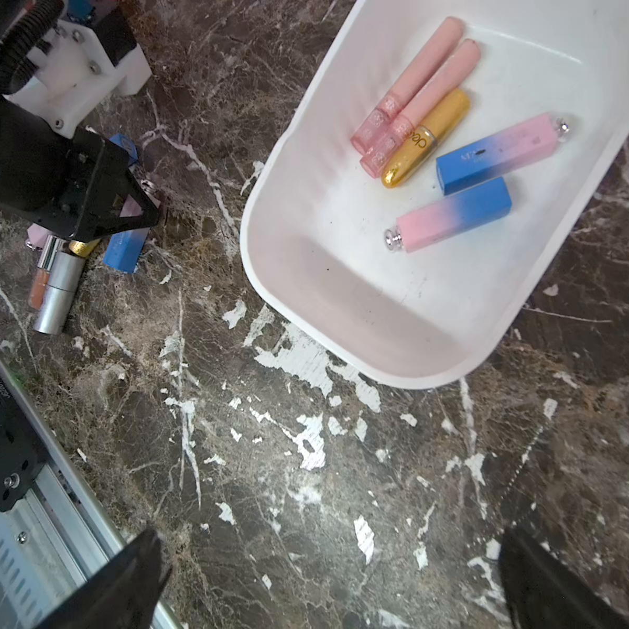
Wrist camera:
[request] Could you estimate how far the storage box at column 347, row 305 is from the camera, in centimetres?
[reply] 26.2 cm
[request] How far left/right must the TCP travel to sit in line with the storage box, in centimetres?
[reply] right 1.2 cm
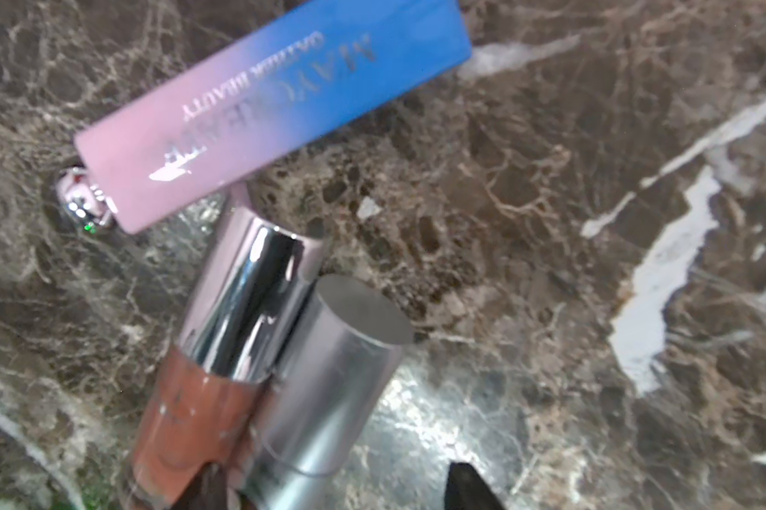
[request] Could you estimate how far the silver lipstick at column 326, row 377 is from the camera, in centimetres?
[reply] 9.0 cm
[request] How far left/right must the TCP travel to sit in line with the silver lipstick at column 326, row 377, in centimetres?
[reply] left 0.2 cm
